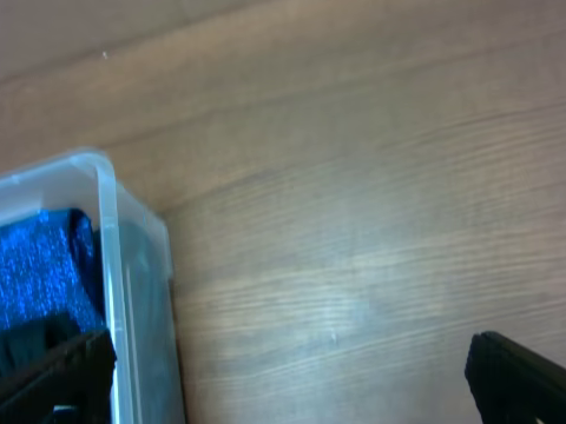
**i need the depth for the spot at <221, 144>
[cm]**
Approx. 46.5 cm

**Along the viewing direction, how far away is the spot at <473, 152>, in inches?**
Approx. 15.6 in

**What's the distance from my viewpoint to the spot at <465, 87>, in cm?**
Approx. 42.1 cm

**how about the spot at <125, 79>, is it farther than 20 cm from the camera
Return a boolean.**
True

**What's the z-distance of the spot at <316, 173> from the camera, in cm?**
Approx. 42.6 cm

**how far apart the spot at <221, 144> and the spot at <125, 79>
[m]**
Approx. 0.187 m

